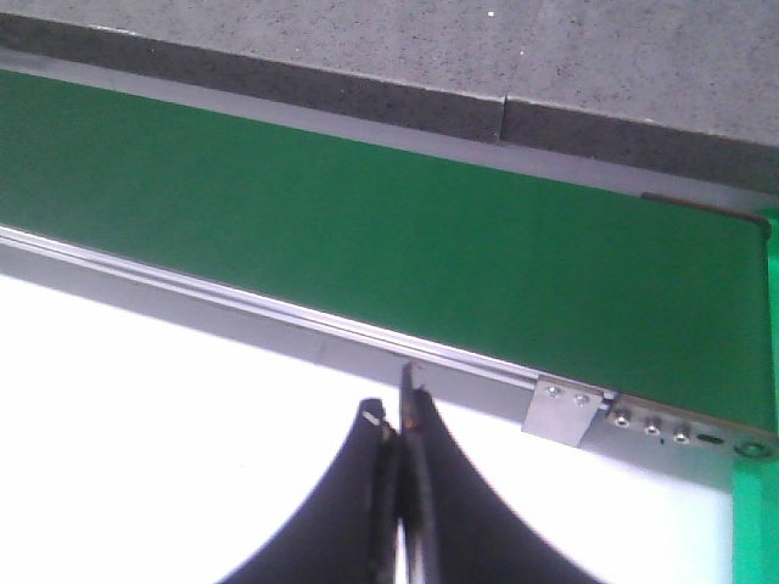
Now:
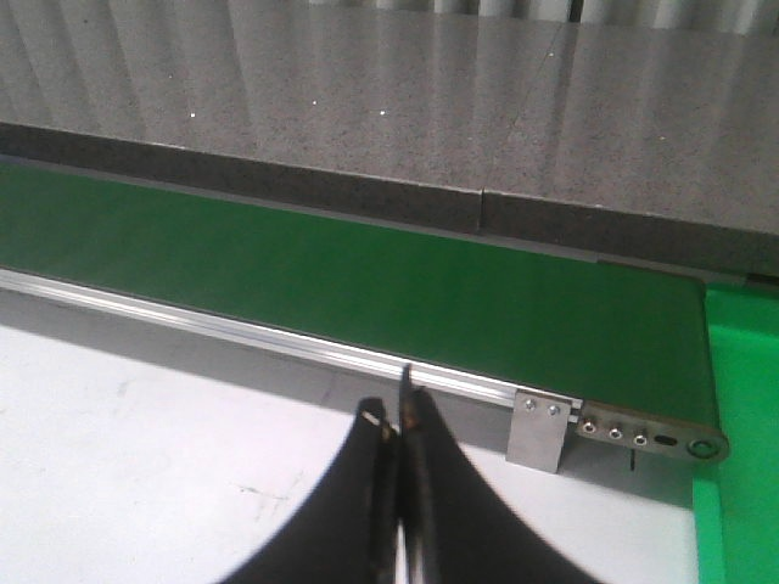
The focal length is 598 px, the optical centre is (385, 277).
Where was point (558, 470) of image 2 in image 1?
[579, 444]
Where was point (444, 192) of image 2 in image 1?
[458, 98]
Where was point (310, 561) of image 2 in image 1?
on the gripper
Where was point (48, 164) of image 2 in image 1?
out of view
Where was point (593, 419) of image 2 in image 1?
[627, 413]
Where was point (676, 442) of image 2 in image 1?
[722, 441]
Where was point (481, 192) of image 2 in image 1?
[503, 100]
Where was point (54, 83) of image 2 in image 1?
out of view
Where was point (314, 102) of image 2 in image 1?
out of view
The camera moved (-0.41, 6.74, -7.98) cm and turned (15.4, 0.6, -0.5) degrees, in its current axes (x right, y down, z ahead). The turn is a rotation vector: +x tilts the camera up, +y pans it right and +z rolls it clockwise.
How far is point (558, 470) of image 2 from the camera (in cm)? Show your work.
Same point in image 1: (579, 444)
Lens distortion: small
Without the rotation = (579, 444) rotated by (-15.4, -0.6, 0.5) degrees = (593, 637)
Disparity in y = 637 − 470 = 167 px
Pixels from centre = 637 − 277 = 360 px
Depth = (focal length × move down − pixels from centre × move ahead) ÷ disparity = (598 × 6.74 − 360 × (-7.98)) ÷ 167 = (4030.52 − (-2872.8)) ÷ 167 = 6903.32 ÷ 167 = 41.3 cm
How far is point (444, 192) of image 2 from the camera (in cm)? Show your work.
Same point in image 1: (458, 98)
Lens distortion: small
Without the rotation = (458, 98) rotated by (-15.4, -0.6, 0.5) degrees = (450, 264)
Disparity in y = 264 − 192 = 72 px
Pixels from centre = 264 − 277 = -13 px
Depth = (focal length × move down − pixels from centre × move ahead) ÷ disparity = (598 × 6.74 − (-13) × (-7.98)) ÷ 72 = (4030.52 − 103.74) ÷ 72 = 3926.78 ÷ 72 = 54.5 cm
